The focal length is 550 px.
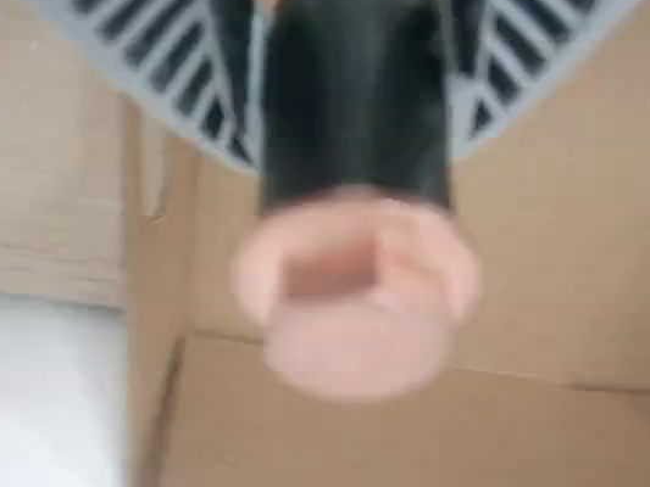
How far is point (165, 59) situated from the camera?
0.102 metres

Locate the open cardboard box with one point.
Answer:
(425, 449)

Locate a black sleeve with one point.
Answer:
(355, 83)

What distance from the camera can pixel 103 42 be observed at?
9.5cm

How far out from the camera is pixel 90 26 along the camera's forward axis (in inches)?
3.62

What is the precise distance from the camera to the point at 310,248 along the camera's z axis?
96 millimetres
